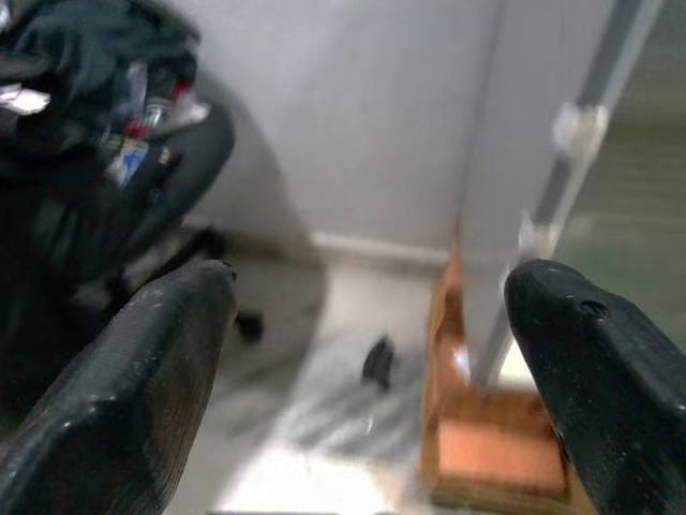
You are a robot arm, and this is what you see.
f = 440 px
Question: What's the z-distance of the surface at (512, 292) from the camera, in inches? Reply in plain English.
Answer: The surface at (512, 292) appears at a camera distance of 3.8 in.

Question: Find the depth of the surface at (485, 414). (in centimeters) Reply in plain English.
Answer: The depth of the surface at (485, 414) is 77.2 cm.

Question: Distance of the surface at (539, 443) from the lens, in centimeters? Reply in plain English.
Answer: The z-distance from the camera to the surface at (539, 443) is 76.9 cm.

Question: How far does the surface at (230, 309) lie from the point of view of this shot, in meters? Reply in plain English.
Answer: The distance from the camera to the surface at (230, 309) is 0.100 m.

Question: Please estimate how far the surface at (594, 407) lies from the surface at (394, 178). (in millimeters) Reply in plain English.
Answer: Straight-line distance, the surface at (594, 407) to the surface at (394, 178): 912 mm.

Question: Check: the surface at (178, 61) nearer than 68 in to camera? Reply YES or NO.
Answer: YES

